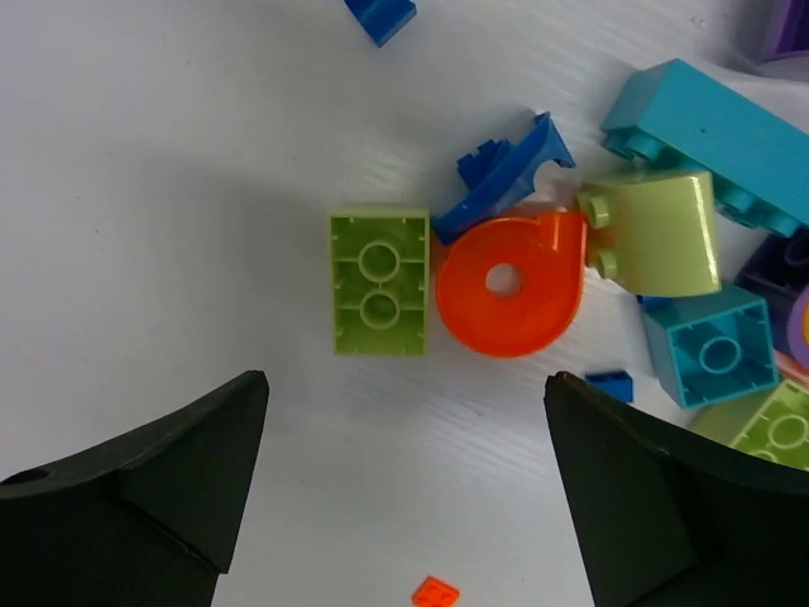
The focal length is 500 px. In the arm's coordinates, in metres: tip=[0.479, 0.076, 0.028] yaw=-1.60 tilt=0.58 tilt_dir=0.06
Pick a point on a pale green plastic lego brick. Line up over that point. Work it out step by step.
Pale green plastic lego brick: pixel (381, 245)
Where the gripper would land: (408, 357)
Error right in the picture ≈ -0.009 m
Error up in the picture ≈ 0.038 m
Picture right, in the arm's axes = (cos(yaw), sin(yaw)) = (cos(-1.60), sin(-1.60)) = (-0.029, -1.000)
Picture up, in the arm's axes = (-sin(yaw), cos(yaw)) = (1.000, -0.029)
Move = error right · picture right + error up · picture up = -0.009 · (-0.029, -1.000) + 0.038 · (1.000, -0.029) = (0.038, 0.008) m
New position = tip + move = (0.479, 0.076) + (0.038, 0.008) = (0.517, 0.084) m
Length of the move = √(0.038² + 0.008²) = 0.039 m
Lined up before moving (within 0.02 m)? 0.039 ≥ 0.02, so no
